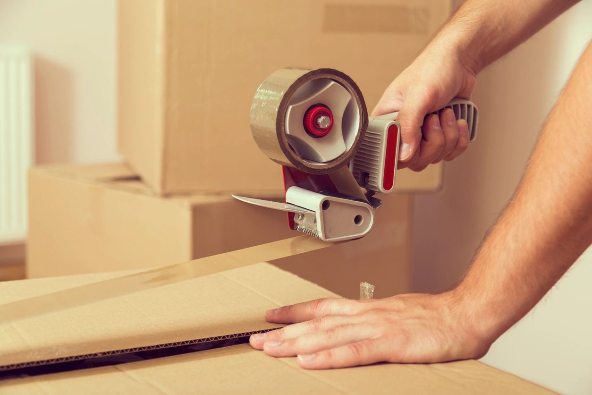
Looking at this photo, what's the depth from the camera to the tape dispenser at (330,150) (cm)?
85.4 cm
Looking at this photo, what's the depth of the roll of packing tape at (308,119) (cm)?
84.0 cm
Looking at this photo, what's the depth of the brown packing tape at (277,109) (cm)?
82.2 cm
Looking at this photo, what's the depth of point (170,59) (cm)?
123.3 cm
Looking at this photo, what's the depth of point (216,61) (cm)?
125.1 cm
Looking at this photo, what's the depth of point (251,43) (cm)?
125.6 cm
